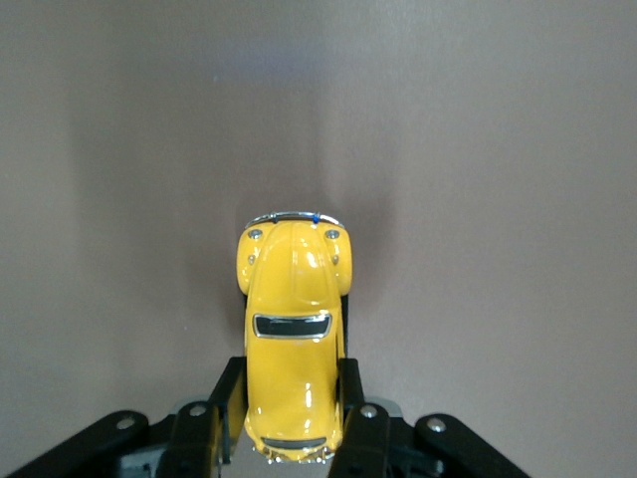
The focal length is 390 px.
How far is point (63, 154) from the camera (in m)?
0.16
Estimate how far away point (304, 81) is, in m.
0.16
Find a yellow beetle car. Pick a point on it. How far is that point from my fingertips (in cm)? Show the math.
Where the fingertips would meet: at (295, 380), depth ≈ 16.4 cm
Yellow beetle car: at (293, 254), depth ≈ 14.4 cm
Forward = object depth − fingertip depth = 14.4 − 16.4 = -2.0 cm
Right of the fingertips ≈ 0.0 cm
Down from the fingertips ≈ -5.5 cm
Total distance = √(forward² + right² + down²) = √((-2.0)² + 0.0² + (-5.5)²) = 5.9 cm
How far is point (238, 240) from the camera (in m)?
0.17
